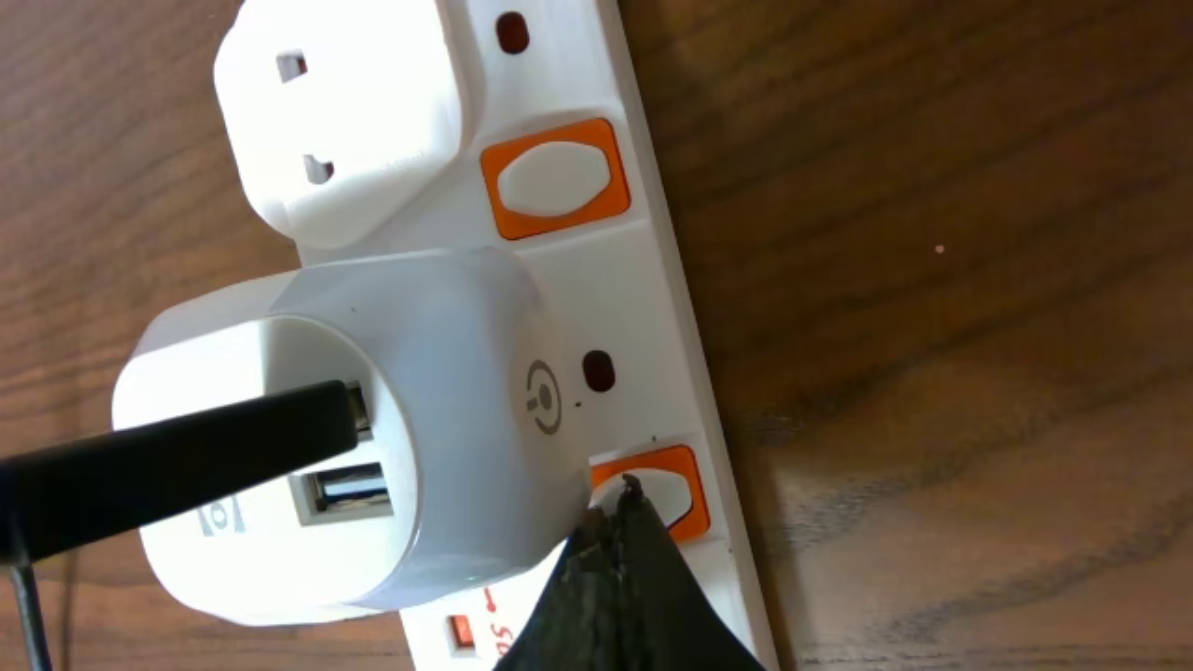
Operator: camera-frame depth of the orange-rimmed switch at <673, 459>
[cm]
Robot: 9.9
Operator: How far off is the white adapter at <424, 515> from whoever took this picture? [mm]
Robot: 69
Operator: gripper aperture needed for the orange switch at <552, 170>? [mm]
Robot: 15
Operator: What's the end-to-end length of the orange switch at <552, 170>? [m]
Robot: 0.022
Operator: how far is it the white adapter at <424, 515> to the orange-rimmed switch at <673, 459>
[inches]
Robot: 1.7
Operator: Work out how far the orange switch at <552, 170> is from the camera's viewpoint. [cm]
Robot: 9.6
